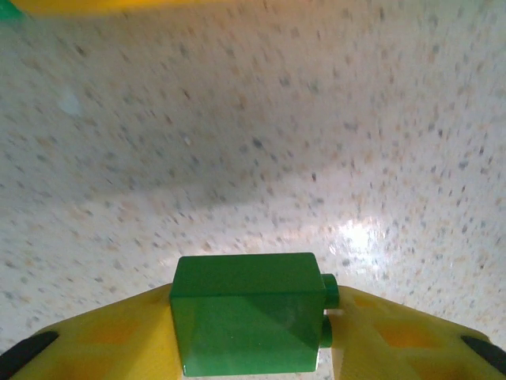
The off-center distance of the green lego @ (248,316) from the gripper centerline is 2mm left.
